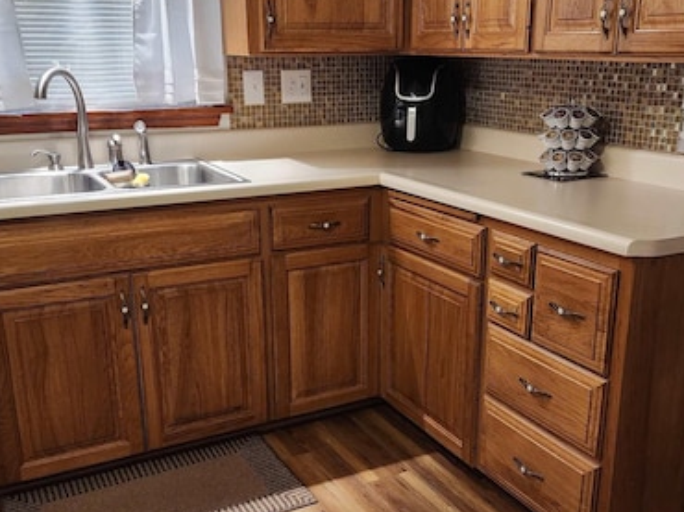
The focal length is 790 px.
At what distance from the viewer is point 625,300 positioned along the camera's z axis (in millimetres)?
1711

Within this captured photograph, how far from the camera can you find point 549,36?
7.29 ft

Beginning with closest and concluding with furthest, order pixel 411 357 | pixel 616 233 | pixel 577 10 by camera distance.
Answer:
pixel 616 233, pixel 577 10, pixel 411 357

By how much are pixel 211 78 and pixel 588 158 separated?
1325 millimetres

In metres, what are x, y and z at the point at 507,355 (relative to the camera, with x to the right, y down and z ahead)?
(0.45, 0.27, 2.10)

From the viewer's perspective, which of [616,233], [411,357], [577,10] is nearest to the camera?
[616,233]

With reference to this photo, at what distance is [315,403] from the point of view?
2.69 metres

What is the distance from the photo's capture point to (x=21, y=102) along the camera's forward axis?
2.52m

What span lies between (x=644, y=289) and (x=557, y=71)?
120cm

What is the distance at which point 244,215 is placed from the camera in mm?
2406

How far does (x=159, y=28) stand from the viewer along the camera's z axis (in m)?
2.73

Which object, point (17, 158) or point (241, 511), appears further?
point (17, 158)

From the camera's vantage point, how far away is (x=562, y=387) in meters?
1.92

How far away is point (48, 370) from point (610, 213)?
5.19 feet

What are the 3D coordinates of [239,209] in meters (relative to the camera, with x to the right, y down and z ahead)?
(-0.31, -0.14, 2.40)

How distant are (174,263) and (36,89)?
2.56ft

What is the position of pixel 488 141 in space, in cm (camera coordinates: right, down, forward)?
(55, -43, 297)

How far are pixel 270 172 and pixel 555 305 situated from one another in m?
1.11

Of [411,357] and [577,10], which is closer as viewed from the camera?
[577,10]

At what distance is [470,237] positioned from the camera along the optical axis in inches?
86.0

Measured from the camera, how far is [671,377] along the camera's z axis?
1.81m

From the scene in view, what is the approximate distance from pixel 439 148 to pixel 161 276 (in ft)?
4.00
